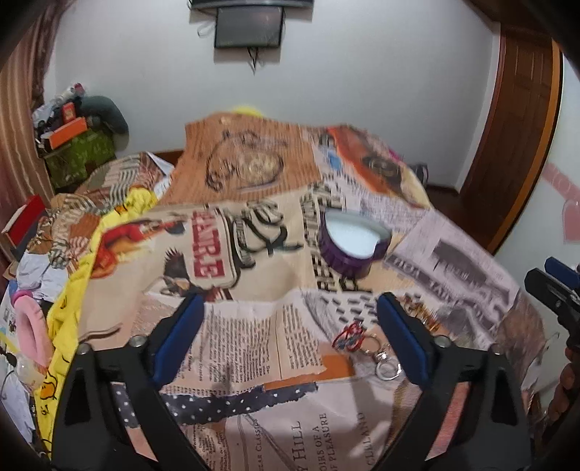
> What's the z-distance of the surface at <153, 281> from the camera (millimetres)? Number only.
218
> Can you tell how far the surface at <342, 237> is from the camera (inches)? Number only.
10.9
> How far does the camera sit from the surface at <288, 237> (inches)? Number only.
11.6
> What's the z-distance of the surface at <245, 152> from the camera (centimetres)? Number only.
59.1
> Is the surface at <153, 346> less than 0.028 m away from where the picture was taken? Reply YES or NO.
NO
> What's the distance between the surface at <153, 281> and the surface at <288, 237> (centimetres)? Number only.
18.0
